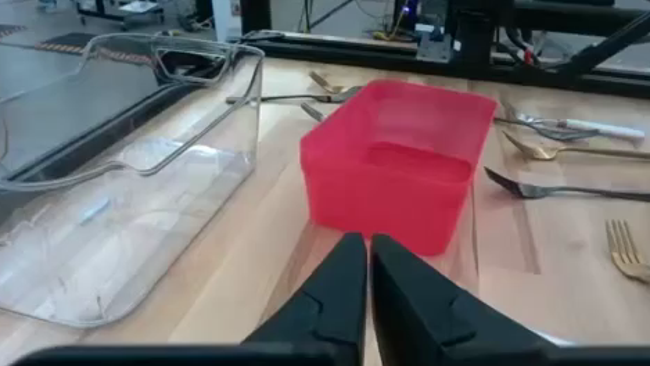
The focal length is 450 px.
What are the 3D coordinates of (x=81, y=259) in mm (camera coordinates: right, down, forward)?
(-168, 53, 310)

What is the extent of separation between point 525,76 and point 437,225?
0.461 m

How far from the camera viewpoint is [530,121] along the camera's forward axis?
54.9 centimetres

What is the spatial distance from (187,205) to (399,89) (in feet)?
0.781

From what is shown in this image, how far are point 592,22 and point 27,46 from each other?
3968 mm

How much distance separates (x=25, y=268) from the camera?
301 mm

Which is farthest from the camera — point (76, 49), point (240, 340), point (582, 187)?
point (76, 49)

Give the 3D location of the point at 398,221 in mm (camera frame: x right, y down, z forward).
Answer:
(52, 27, 318)

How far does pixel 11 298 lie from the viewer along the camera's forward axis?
278mm

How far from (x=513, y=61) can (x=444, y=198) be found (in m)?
0.491

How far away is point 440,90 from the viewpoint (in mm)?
443

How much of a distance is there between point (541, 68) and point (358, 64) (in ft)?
0.901

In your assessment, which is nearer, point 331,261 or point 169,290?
point 331,261

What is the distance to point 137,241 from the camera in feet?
1.081

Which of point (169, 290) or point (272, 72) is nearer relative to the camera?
point (169, 290)

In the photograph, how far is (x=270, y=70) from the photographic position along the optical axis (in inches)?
27.16

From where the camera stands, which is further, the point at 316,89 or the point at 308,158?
the point at 316,89

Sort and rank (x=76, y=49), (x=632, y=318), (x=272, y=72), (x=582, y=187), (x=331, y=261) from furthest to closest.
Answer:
(x=76, y=49), (x=272, y=72), (x=582, y=187), (x=632, y=318), (x=331, y=261)

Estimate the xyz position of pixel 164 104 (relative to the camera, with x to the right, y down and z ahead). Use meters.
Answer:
(-0.195, -0.095, 0.542)

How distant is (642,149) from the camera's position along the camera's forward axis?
1.634ft

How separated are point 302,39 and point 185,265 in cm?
55.5

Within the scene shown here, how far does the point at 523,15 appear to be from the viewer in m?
0.958

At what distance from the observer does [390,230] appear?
0.327 metres
